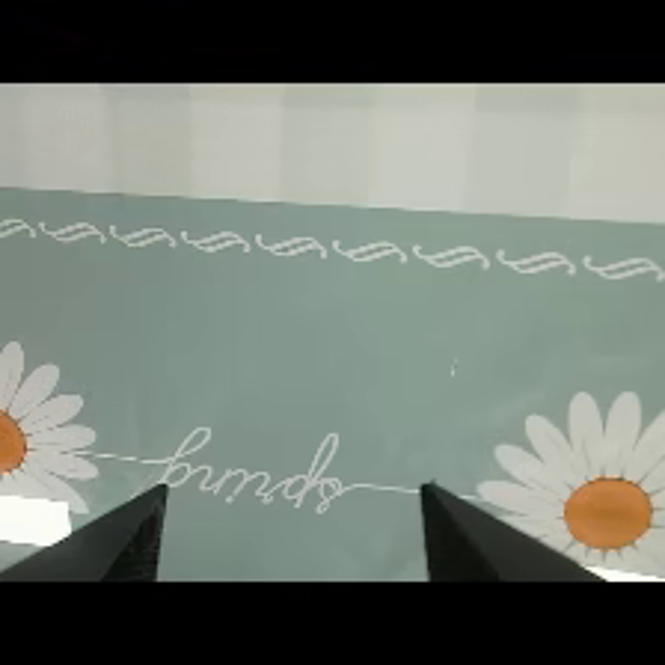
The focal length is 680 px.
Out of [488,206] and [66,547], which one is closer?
[66,547]

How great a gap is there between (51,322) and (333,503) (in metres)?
0.170

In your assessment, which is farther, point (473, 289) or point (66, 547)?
point (473, 289)

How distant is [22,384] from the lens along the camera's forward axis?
1.174 ft

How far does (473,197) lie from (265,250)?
9.4 cm

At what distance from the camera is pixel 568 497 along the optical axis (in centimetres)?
32.3

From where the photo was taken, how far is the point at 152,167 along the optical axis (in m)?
0.311

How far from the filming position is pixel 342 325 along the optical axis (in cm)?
31.7

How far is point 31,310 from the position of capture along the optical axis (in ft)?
1.129

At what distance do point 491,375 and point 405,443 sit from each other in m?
0.052

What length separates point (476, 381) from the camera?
1.032 feet

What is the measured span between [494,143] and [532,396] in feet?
0.370

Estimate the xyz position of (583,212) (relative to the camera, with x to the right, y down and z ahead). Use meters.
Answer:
(0.123, -0.066, 0.284)

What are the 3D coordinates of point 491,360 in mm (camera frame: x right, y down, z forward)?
(92, -5, 310)

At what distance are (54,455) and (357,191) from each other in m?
0.211

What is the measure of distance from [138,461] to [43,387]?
6.3cm

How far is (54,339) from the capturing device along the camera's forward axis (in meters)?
0.347

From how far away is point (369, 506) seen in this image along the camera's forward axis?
1.129 ft

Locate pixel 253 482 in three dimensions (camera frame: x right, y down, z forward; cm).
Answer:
(-1.8, 5.8, 35.2)

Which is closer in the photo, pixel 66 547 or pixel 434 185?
pixel 66 547

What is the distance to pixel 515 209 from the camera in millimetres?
288
